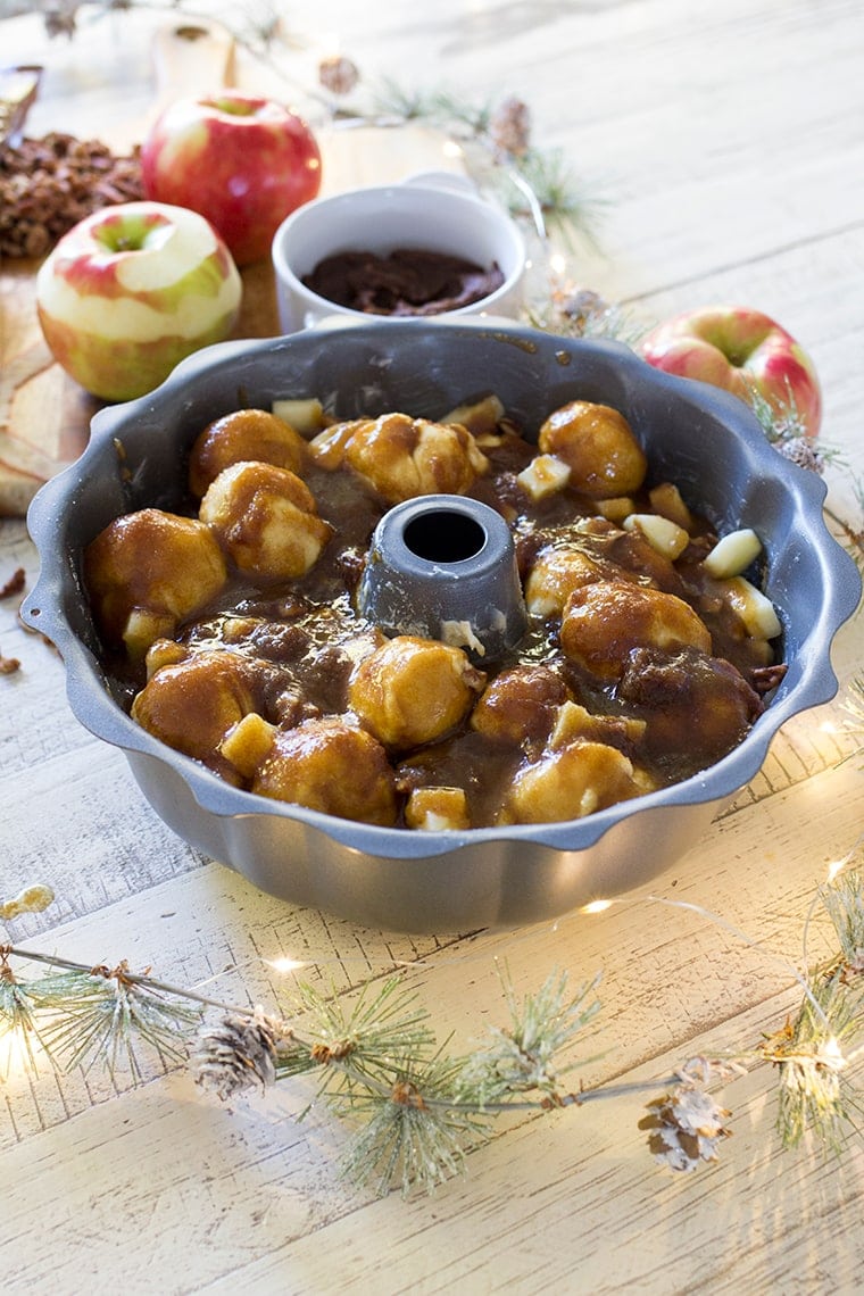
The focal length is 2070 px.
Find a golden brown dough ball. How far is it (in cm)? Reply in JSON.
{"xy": [412, 456], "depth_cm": 69.8}
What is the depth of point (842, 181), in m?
0.99
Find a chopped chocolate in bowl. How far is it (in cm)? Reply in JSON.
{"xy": [401, 281], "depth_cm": 83.1}
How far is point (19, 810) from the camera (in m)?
0.69
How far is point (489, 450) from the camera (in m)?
0.73
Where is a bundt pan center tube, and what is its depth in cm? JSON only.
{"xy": [446, 575], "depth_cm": 64.4}
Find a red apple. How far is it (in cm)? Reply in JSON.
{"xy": [135, 296], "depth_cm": 79.0}
